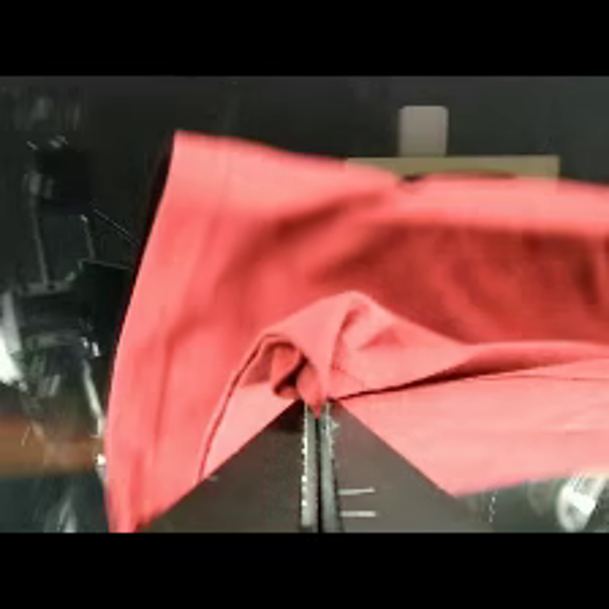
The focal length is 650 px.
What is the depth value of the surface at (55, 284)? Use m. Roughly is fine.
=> 0.24 meters
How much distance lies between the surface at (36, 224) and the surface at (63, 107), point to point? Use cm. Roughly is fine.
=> 4 centimeters
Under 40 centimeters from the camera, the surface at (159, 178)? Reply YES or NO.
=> YES
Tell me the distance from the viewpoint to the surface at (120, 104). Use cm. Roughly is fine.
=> 24 centimeters
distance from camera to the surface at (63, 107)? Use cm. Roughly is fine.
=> 23 centimeters
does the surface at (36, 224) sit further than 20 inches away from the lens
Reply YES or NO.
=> NO
